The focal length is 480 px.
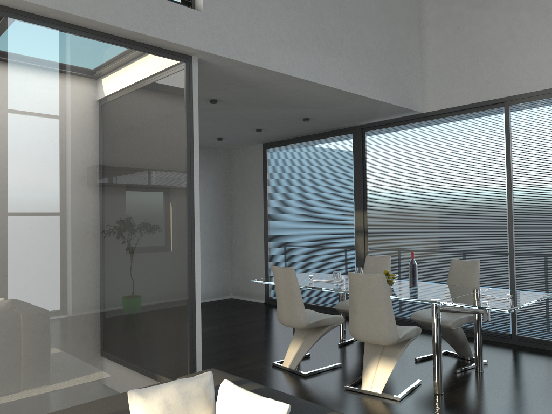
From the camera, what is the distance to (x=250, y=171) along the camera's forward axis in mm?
8357

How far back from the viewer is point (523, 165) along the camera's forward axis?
16.8 ft

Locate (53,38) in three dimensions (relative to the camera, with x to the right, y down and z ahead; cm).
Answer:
(-143, -108, 306)

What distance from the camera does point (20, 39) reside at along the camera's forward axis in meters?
2.92

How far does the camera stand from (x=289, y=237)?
7.67 meters

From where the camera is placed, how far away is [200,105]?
5.41 metres

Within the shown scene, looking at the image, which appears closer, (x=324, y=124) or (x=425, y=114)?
(x=425, y=114)

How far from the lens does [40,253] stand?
2964mm

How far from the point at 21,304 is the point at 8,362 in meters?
0.34

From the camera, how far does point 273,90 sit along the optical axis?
4839mm

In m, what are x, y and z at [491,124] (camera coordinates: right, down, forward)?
(2.43, -0.93, 5.40)

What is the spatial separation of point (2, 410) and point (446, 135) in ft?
16.9

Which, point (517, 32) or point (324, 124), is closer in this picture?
point (517, 32)

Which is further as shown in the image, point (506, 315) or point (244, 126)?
point (244, 126)

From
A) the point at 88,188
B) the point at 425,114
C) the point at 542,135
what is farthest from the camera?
the point at 425,114

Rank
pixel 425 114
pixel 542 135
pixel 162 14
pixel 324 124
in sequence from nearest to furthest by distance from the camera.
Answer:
pixel 162 14
pixel 542 135
pixel 425 114
pixel 324 124

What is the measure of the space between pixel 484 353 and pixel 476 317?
2.70 ft

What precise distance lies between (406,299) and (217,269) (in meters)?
5.10

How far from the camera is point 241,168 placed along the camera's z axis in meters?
8.55

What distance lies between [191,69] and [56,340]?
2.20 m

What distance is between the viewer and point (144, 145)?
11.4 ft

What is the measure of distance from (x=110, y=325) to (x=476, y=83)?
4671 millimetres

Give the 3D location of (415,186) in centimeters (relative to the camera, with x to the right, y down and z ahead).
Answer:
(177, -26, 608)
